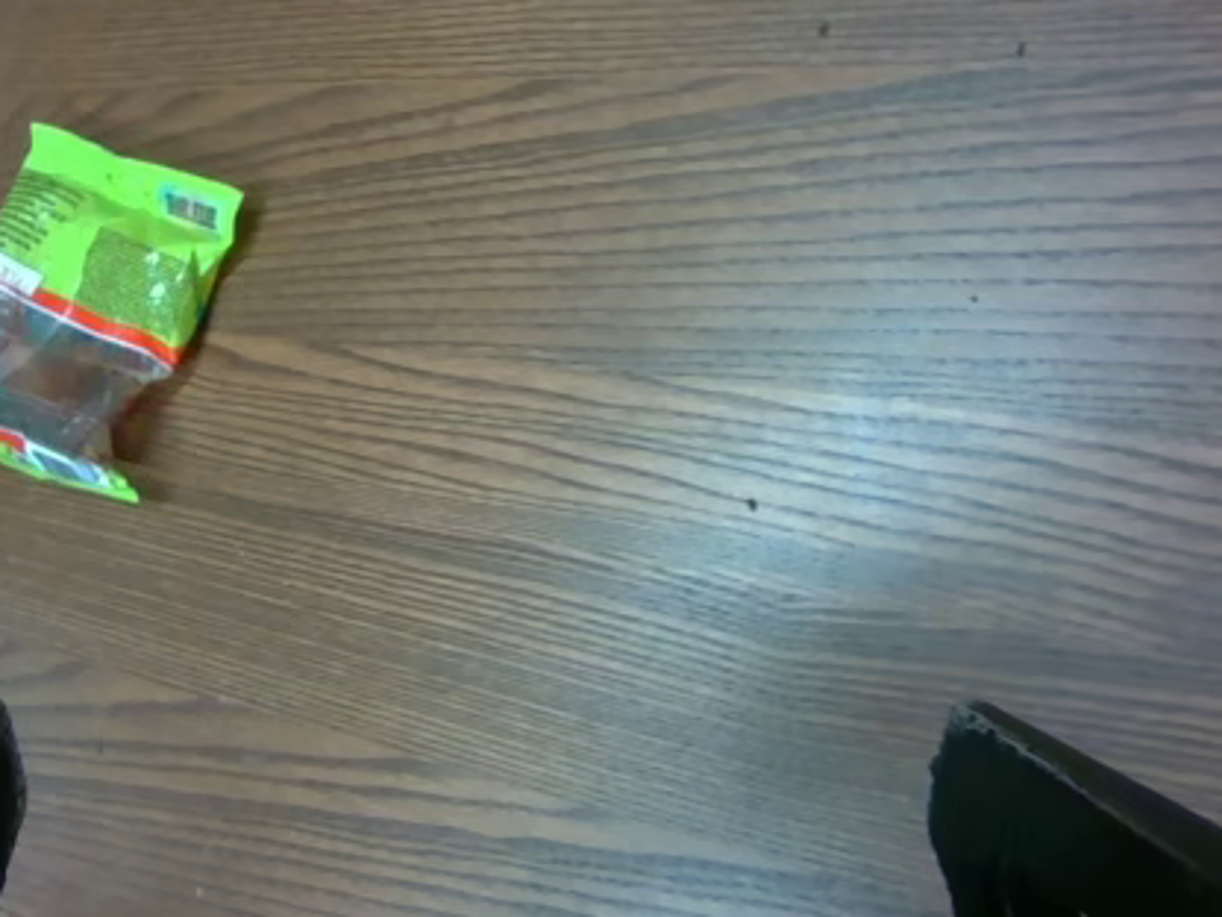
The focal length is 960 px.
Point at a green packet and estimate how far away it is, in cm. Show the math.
Position in the image: (63, 327)
Edges: (10, 464), (123, 158)
Apparent span = sqrt((123 - 10)^2 + (464 - 158)^2) = 326 px
True span: about 15.6 cm
Depth = focal length * true span / apparent span = 960 * 15.6 / 326 = 45.9 cm
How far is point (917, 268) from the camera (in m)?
0.336
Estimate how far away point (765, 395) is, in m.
0.351
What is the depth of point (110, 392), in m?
0.427
